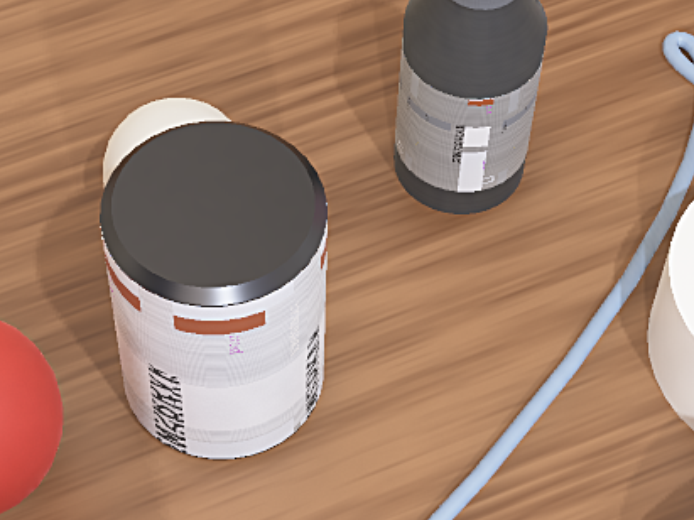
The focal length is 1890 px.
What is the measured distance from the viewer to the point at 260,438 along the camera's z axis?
0.671 meters

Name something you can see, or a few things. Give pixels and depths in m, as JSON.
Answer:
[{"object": "bottle", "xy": [470, 73], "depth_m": 0.678}, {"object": "can", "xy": [218, 286], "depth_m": 0.593}]

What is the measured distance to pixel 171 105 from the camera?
2.314ft

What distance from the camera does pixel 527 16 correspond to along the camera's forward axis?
679mm

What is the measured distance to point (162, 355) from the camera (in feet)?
2.055

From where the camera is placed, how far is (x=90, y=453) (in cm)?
68.3

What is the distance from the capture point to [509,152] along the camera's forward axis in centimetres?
72.3

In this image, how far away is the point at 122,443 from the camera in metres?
0.685
